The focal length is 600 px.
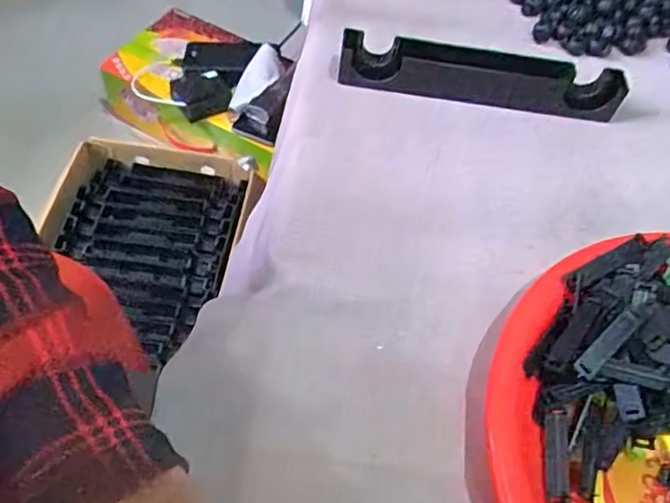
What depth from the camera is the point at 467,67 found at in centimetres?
42.1

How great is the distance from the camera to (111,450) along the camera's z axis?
0.691 feet

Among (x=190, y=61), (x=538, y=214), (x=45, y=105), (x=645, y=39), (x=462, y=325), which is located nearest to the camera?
(x=462, y=325)

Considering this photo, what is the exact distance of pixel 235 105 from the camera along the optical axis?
96.6 centimetres

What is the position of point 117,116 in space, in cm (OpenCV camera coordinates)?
(-39.4, -24.4, 108.9)

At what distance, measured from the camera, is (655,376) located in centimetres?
28.6

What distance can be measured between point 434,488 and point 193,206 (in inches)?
22.77

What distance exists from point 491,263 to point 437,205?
5.1cm

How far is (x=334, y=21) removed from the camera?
0.479m

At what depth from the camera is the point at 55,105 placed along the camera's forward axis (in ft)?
3.802

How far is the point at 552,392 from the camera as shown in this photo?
28.9cm

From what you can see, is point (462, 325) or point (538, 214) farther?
point (538, 214)

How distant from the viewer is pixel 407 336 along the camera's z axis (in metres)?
0.318

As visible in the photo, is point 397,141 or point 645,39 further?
point 645,39

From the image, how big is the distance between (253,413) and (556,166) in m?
0.258

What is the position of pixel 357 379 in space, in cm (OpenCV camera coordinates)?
(1.1, 6.4, 30.2)

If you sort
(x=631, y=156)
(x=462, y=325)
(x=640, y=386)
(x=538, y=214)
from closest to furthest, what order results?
(x=640, y=386), (x=462, y=325), (x=538, y=214), (x=631, y=156)

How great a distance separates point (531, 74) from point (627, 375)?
230 millimetres

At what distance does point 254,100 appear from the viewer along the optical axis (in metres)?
0.945

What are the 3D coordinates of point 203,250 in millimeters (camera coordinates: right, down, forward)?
(-165, -2, 754)

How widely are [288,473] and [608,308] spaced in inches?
7.03

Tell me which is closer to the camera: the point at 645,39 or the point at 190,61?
the point at 645,39

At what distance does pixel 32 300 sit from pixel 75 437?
6.4cm
